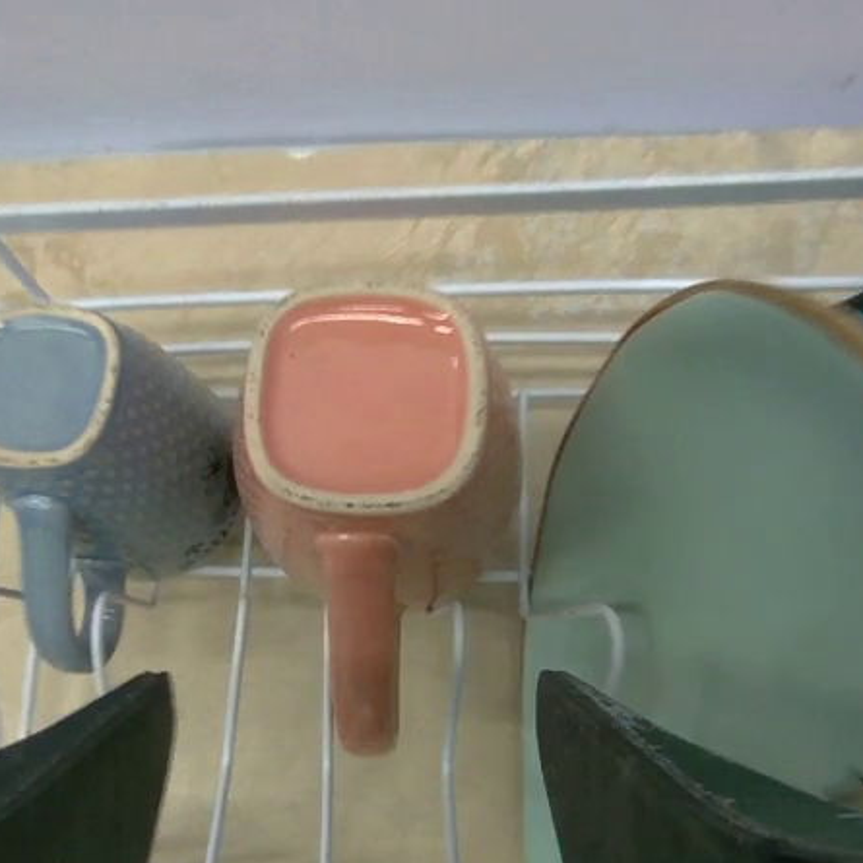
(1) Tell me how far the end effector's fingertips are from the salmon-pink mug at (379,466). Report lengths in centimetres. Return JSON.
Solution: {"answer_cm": 4.4}
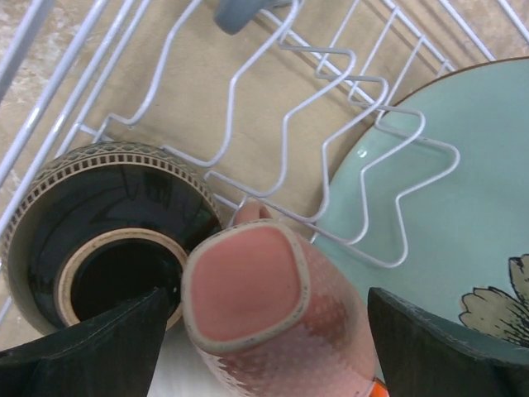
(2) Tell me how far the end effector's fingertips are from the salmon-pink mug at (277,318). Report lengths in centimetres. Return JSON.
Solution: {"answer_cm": 2.3}
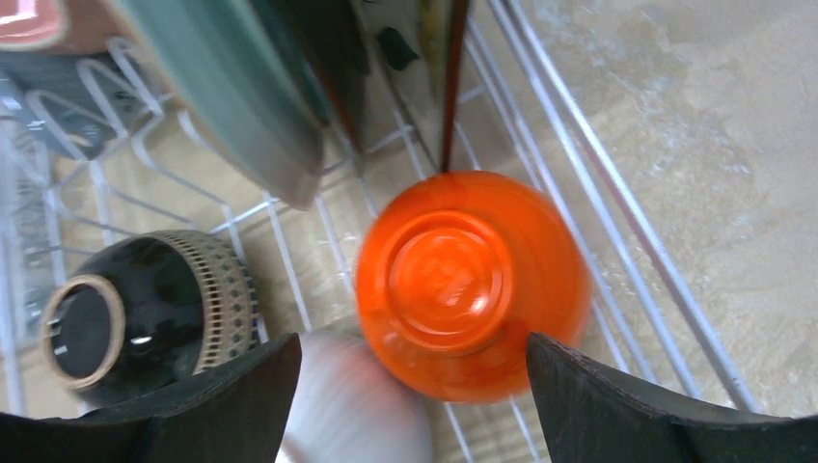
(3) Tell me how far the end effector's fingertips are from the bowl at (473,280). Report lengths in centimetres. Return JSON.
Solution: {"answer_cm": 3.0}
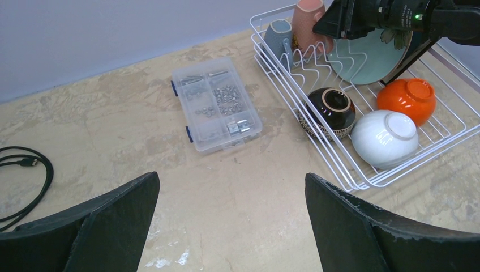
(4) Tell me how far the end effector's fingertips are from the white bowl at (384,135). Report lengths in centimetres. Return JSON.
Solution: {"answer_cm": 37.6}
